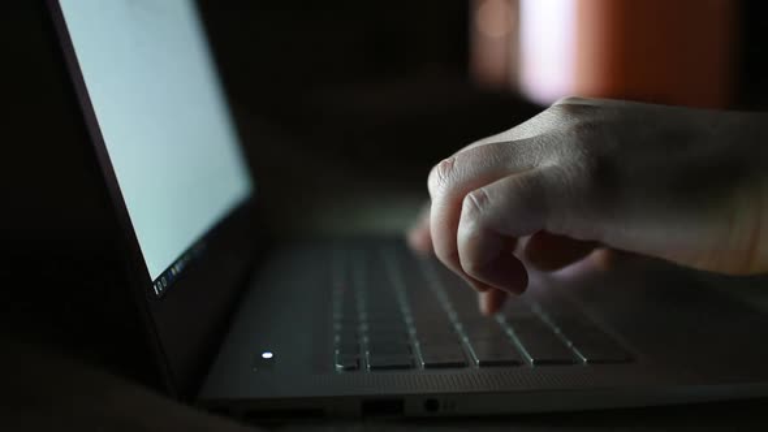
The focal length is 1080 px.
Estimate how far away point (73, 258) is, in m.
0.340
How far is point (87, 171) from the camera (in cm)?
32.8
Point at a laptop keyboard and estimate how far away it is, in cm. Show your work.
Location: (447, 322)
Endpoints: (335, 301), (629, 355)
Apparent size = sqrt((629 - 335)**2 + (355 - 301)**2) = 299 px
True size ~ 11.2 cm
Depth = focal length * true size / apparent size = 1080 * 11.2 / 299 = 40.5 cm
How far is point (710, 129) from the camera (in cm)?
36.0
